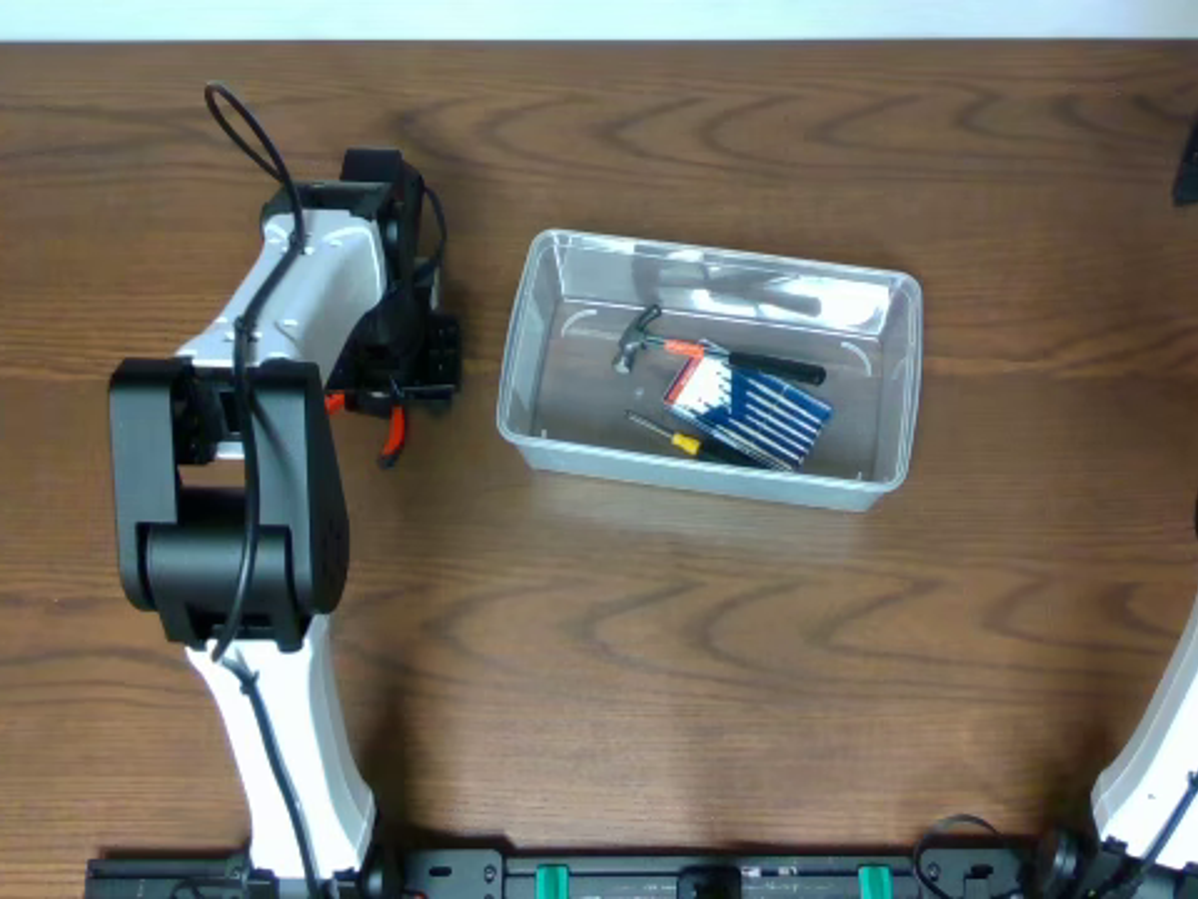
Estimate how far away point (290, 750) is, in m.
0.610
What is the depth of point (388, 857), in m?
0.721
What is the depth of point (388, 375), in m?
0.844
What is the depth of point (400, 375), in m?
0.848
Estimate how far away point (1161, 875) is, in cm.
66.7
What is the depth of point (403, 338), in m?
0.814
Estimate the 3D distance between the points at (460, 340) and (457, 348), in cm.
0.7
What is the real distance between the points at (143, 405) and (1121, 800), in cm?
58.1
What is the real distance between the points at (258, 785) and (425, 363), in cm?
34.7
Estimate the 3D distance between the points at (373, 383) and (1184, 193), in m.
0.583
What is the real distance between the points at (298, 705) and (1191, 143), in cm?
65.5
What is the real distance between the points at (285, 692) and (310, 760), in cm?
5.7
